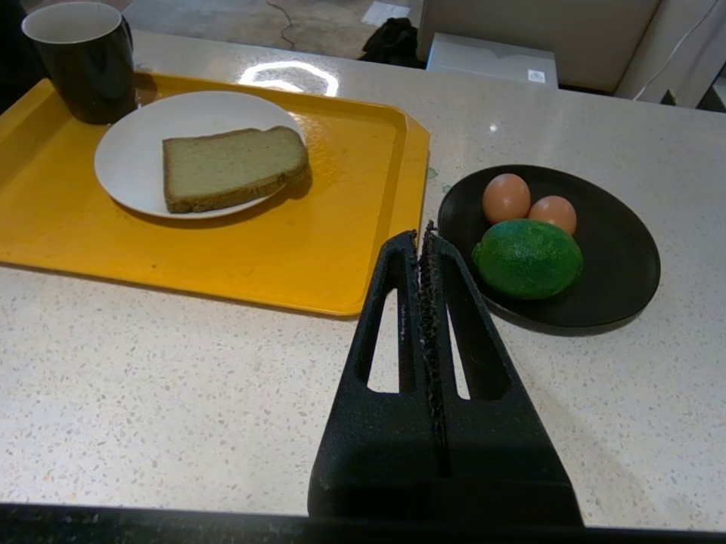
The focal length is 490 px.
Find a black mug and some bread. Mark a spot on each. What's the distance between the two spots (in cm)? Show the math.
Black mug: pixel (85, 60), depth ≈ 46.7 cm
Bread: pixel (232, 167), depth ≈ 46.5 cm
Offset in the image plane ≈ 17.8 cm
Depth offset = 46.7 − 46.5 = 0.2 cm
Straight-line distance = √(offset in the image plane² + depth offset²) = √(17.8² + 0.2²) = 17.8 cm
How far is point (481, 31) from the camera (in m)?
1.981
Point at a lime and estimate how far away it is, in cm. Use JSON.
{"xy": [527, 259], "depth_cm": 37.8}
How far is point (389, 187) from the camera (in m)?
0.490
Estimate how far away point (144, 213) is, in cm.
43.0
